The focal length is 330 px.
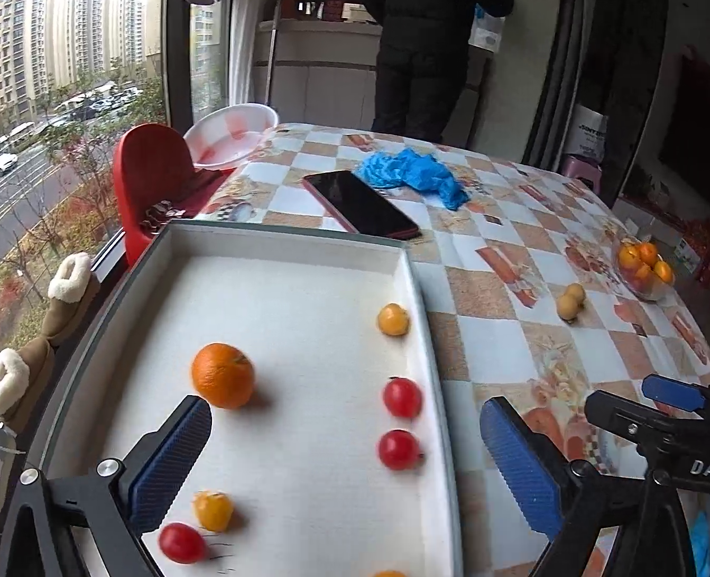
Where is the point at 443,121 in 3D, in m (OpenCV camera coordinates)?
(0.384, -0.720, 1.243)

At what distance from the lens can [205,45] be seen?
120.1cm

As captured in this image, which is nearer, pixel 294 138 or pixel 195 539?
pixel 195 539

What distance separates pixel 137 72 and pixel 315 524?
1757 millimetres

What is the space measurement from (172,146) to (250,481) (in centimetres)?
98.0

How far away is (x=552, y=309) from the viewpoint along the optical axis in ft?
0.943

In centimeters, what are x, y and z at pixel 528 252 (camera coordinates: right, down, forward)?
(21.4, -4.6, 36.0)

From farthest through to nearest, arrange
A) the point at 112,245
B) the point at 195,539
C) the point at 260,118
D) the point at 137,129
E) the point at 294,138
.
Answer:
the point at 260,118, the point at 112,245, the point at 137,129, the point at 294,138, the point at 195,539

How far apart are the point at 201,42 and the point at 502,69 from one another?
1462 mm

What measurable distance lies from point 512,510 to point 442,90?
1378 mm

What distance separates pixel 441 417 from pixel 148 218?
0.873 metres

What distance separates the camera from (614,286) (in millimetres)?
343

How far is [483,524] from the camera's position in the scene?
5.51 inches

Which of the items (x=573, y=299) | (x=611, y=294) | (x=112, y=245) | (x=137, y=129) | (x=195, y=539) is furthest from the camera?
(x=112, y=245)

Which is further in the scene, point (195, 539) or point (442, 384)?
point (442, 384)

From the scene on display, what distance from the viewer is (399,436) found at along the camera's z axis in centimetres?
15.8

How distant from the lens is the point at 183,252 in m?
0.264

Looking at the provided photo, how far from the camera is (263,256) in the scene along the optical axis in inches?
10.87

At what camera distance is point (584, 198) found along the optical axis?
581mm

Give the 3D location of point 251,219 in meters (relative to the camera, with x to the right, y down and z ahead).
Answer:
(-0.109, -0.074, 0.332)

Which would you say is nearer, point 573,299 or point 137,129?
point 573,299

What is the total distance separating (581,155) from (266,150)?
5.817 ft

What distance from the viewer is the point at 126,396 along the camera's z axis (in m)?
0.161
